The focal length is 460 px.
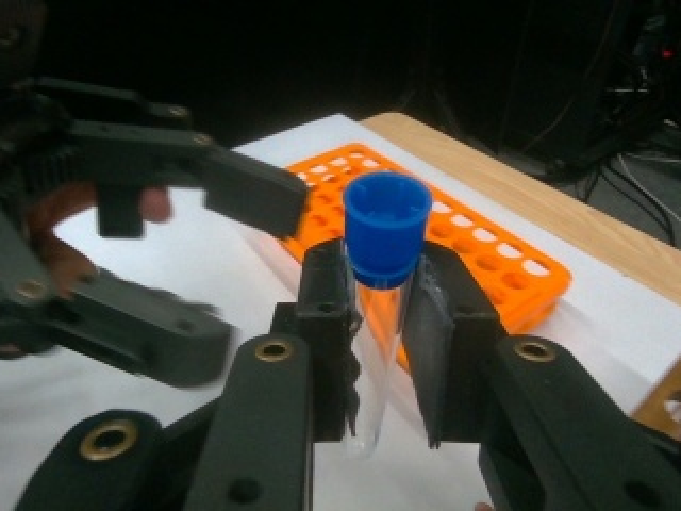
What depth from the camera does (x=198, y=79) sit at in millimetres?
1061

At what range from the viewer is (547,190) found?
509 mm

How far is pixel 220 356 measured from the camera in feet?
0.380

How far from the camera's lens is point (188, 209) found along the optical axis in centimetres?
46.1

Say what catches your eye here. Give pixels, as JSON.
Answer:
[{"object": "clear test tube", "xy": [371, 352]}]

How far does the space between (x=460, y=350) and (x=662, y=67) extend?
213.5 centimetres

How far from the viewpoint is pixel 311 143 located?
56.2cm

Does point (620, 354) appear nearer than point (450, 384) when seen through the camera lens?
No

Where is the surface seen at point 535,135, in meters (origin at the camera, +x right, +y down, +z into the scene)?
(0.646, -0.400, 1.544)

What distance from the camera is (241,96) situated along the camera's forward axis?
116.9cm

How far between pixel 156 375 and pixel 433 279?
0.080 metres

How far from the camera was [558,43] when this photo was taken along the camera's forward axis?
1356 millimetres

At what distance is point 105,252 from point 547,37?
1413 mm

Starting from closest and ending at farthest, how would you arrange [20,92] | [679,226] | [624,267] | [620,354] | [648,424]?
[20,92] < [648,424] < [620,354] < [624,267] < [679,226]

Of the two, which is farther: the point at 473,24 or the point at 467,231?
the point at 473,24

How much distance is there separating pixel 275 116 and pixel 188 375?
1243mm

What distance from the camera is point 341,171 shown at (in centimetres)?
42.1

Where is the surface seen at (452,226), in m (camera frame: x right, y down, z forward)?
(0.084, -0.022, 0.351)
